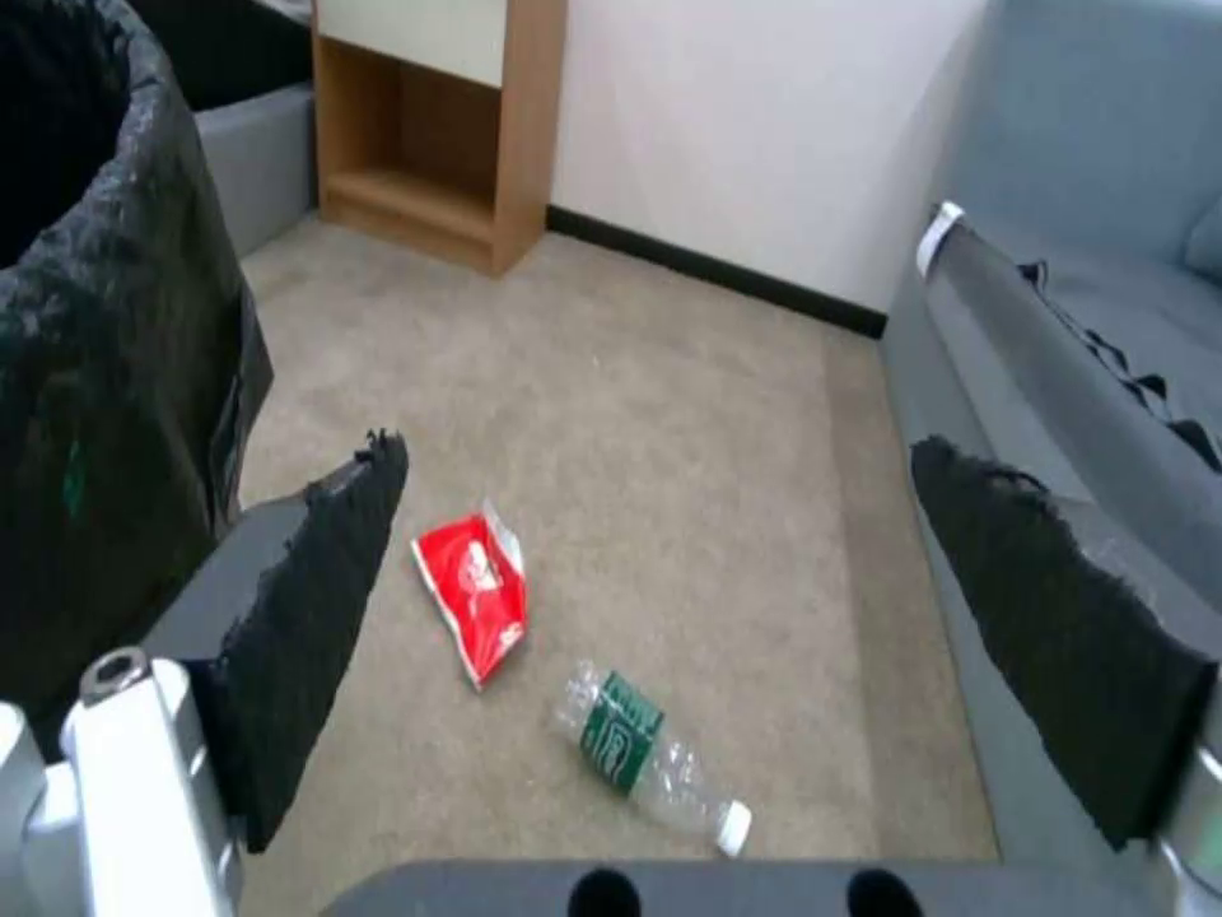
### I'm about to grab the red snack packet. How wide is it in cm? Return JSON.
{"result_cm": 8.7}

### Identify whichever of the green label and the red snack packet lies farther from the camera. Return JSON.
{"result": "red snack packet"}

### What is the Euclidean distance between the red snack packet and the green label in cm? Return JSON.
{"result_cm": 21.1}

